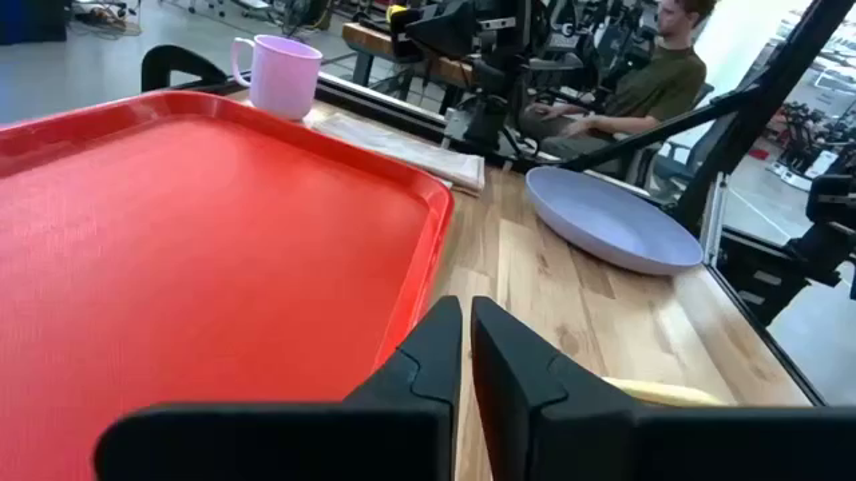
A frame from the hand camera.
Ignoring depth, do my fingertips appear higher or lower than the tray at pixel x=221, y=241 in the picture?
Lower
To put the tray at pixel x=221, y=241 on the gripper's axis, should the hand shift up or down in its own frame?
Down
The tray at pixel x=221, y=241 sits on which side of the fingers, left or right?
Left
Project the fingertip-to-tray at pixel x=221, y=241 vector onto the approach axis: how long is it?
About 0.223 metres
